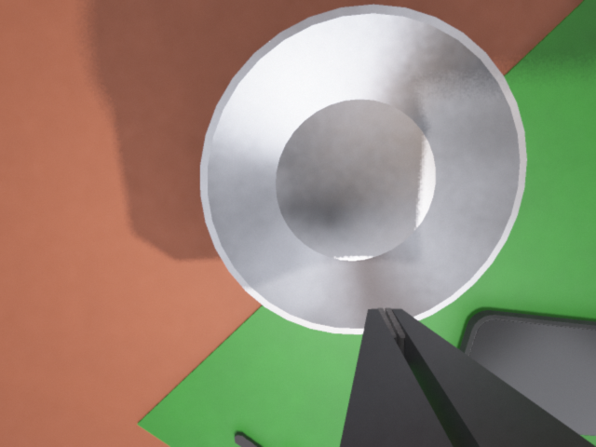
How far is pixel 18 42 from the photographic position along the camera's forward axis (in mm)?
140

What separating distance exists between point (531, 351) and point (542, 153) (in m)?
0.110

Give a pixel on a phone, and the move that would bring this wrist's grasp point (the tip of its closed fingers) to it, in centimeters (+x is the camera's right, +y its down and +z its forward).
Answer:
[540,361], offset (10.8, 4.3, 6.8)

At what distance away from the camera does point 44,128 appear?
0.489ft

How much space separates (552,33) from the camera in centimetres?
14.7

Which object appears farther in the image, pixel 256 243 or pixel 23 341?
pixel 23 341

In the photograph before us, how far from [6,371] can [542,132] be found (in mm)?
313

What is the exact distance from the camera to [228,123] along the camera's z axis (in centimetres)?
13.2

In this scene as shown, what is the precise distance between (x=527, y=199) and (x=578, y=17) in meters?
0.084

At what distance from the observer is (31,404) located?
18.8 centimetres

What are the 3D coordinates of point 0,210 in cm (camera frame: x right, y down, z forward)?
(-14.6, -0.6, 15.8)

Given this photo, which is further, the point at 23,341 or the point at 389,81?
the point at 23,341

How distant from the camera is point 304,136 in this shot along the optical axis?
150mm

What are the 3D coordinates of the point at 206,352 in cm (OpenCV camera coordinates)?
(-5.2, 7.4, 18.4)

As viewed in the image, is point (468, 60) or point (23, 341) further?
point (23, 341)

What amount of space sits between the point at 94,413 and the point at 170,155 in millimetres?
162

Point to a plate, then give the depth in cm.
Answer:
(362, 168), 15.5 cm

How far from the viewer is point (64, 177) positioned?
6.11 inches

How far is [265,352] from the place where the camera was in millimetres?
184
